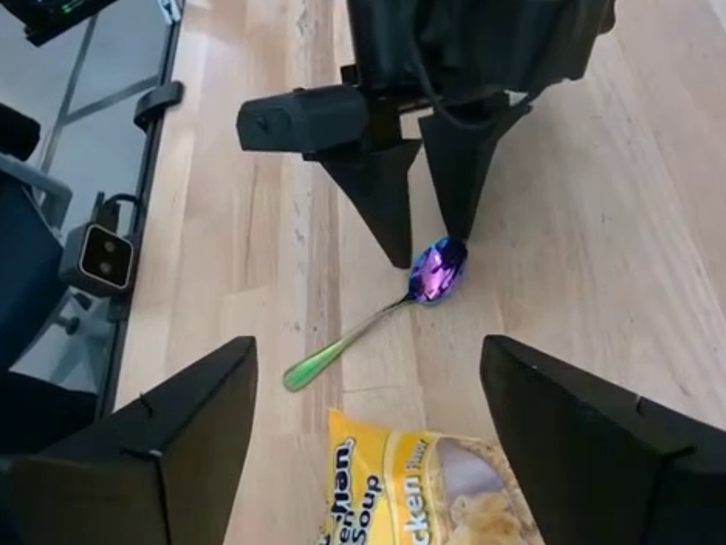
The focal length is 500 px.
> Tell me the gap between the fingertips and the spoon handle located at (302, 373). In cm, please.
20.2
